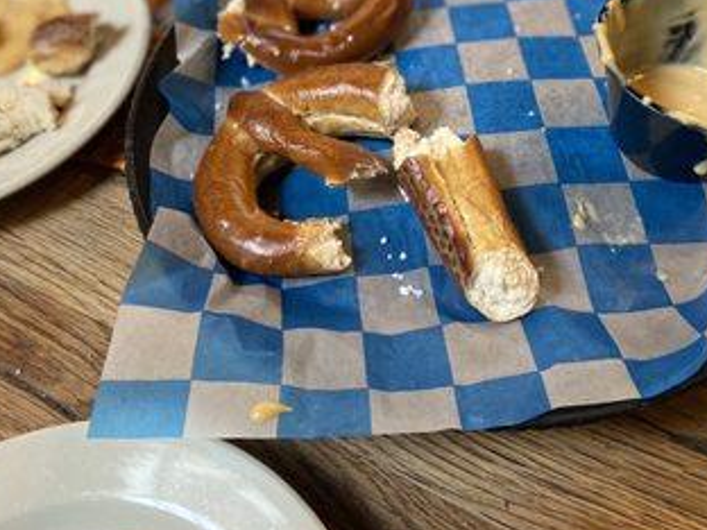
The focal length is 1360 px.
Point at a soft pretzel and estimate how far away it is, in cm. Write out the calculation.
Location: (300, 143)
Edges: (220, 257), (375, 64)
Apparent span = √((375 - 220)² + (257 - 64)²) = 248 px
True span ≈ 8.5 cm
Distance = focal length × true span / apparent span = 1360 × 8.5 / 248 = 46.6 cm
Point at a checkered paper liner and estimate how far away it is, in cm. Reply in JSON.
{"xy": [535, 121], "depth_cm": 49.2}
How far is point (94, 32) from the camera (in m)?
0.525
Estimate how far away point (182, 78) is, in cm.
50.5
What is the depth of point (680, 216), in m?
0.460
